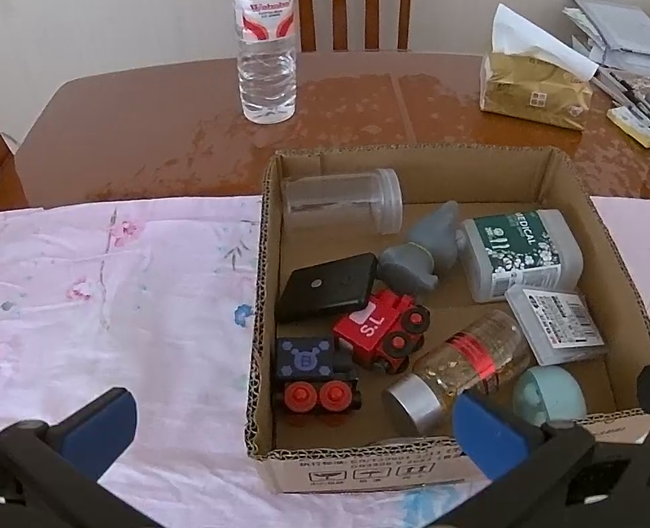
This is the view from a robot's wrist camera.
**How far back from the lens is point <164, 508>?**
28 cm

**What depth does the camera see point <380, 161> at?**
40 cm

**How far is point <330, 288> from where the picture was taken?**
34 cm

**Which is the closer of the two, point <620, 228> or point <531, 282>?**
Point <531, 282>

**From where this photo was taken, how far away is point <221, 470>?**
30 cm

**What's the depth of point <112, 166> in this frame?**
51 cm

**Based on this photo, what's the distance between point <531, 282> and point <221, 470>?**
25 cm

